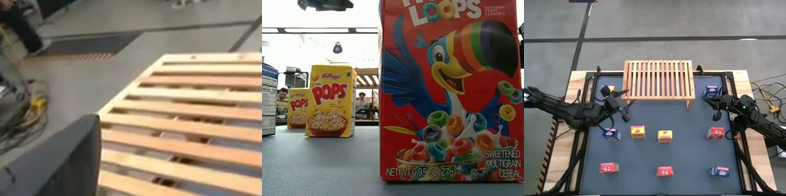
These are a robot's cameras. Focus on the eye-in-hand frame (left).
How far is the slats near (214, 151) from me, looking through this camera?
Roughly 33.5 cm

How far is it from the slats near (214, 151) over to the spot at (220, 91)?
Roughly 9.6 cm

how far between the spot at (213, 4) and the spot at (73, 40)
Roughly 151.9 cm

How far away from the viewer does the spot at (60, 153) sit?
Roughly 8.2 cm

